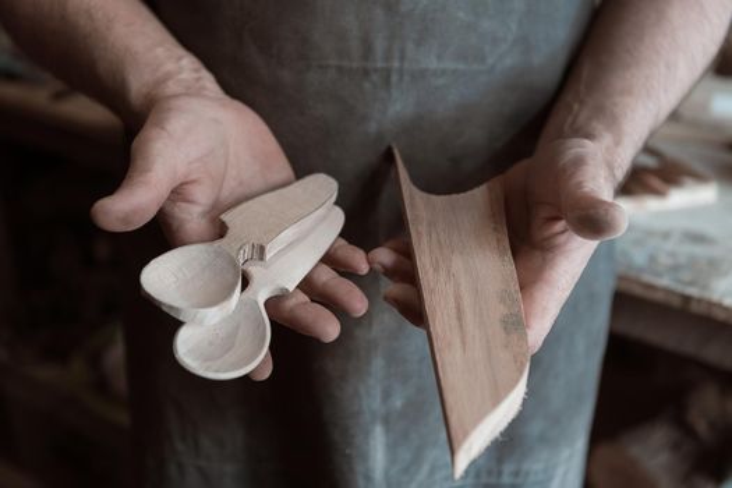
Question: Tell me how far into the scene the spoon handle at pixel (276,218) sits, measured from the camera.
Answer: 773 millimetres

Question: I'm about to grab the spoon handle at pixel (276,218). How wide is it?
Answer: 32 millimetres

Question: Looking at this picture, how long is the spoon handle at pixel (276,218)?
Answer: 76 millimetres

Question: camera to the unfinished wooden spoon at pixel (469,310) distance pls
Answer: 716 millimetres

